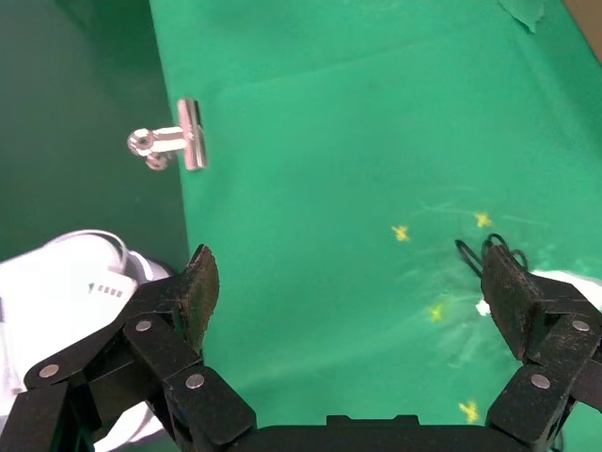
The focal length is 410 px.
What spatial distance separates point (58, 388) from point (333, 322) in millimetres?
252

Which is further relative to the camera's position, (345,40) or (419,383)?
(345,40)

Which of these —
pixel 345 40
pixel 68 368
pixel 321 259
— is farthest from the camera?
pixel 345 40

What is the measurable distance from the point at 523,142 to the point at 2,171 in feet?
3.907

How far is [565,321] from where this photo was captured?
95 millimetres

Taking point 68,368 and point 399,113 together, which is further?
point 399,113

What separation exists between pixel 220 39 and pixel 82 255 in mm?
642

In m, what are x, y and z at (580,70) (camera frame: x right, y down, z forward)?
(0.256, -0.143, 0.361)

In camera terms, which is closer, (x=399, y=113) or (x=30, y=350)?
(x=399, y=113)

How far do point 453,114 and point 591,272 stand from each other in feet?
0.565

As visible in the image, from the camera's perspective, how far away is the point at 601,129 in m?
0.342

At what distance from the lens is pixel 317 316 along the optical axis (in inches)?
12.71

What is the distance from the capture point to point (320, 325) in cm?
32.1

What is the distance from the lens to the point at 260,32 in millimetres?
410

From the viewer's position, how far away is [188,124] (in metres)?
0.385

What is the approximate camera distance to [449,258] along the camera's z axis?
32.4 centimetres

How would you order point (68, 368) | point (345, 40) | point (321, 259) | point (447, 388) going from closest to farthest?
point (68, 368), point (447, 388), point (321, 259), point (345, 40)

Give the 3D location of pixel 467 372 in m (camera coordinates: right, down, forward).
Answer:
(0.125, 0.109, 0.298)

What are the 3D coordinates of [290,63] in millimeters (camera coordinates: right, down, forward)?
(-10, -156, 396)

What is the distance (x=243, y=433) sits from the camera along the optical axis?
2.77 inches

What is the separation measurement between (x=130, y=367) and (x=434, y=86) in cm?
35.9

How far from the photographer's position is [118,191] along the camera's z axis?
1011mm

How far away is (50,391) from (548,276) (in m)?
0.334
